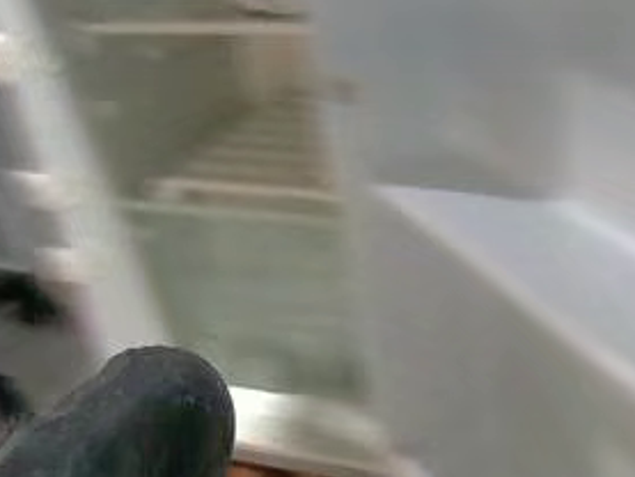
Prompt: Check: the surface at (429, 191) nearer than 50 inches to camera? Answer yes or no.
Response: yes

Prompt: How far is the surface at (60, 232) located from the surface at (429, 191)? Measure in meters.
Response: 0.476 meters or so.

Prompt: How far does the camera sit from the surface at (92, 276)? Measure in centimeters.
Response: The camera is 93.3 centimeters from the surface at (92, 276).

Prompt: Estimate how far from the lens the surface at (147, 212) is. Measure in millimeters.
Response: Depth: 958 millimeters.

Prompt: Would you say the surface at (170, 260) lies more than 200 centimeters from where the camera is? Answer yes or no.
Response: no

